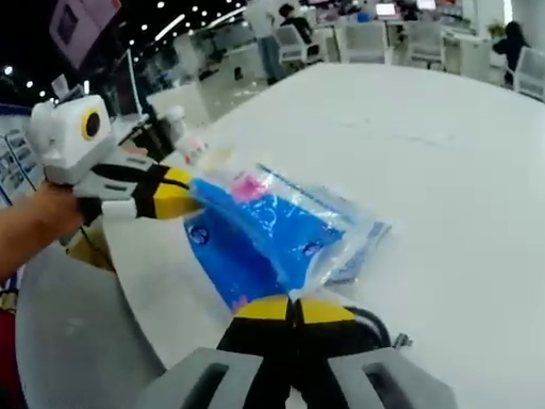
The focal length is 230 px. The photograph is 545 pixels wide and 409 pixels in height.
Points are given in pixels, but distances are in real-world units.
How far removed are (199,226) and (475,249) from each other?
1.040 feet

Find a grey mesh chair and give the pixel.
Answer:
(77, 350)

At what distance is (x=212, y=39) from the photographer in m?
4.200

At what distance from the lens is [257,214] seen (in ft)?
0.479

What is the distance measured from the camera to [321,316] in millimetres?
85

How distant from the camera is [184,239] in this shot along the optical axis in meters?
0.377

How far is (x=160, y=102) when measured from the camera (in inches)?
71.83

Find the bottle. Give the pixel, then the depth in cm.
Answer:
(187, 144), 39.1 cm

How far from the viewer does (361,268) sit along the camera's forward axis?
244 mm

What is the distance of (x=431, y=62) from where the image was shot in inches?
73.36

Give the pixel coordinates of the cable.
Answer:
(372, 322)

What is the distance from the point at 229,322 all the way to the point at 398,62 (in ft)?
10.867

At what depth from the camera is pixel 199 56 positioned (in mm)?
4321

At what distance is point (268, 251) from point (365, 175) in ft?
0.933

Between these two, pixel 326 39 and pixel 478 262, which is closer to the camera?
pixel 478 262

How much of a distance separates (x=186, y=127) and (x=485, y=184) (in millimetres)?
541

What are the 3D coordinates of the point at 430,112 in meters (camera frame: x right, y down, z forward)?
(0.391, -0.231, 0.428)

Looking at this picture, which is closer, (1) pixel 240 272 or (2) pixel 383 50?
(1) pixel 240 272

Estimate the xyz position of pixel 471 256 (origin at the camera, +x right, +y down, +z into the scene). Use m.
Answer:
(0.243, 0.068, 0.194)

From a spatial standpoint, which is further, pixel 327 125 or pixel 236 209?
pixel 327 125
